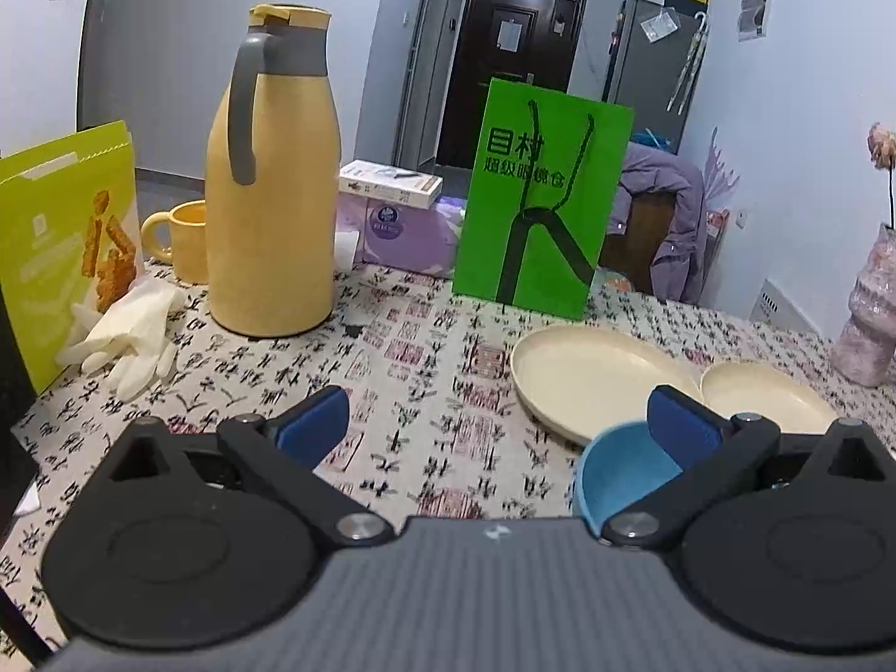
the blue bowl near 618,475 observed depth:
0.30 meters.
real length of the green paper bag near 543,199:
0.27 meters.
the yellow thermos near 273,196 camera distance:
0.37 meters.
distance the blue bowl near 618,475 to the calligraphy-print tablecloth near 402,378:
0.21 meters.
the green paper bag near 543,199 physical width:
0.17 meters.
farther item, the green paper bag near 543,199 vs the calligraphy-print tablecloth near 402,378:
The green paper bag.
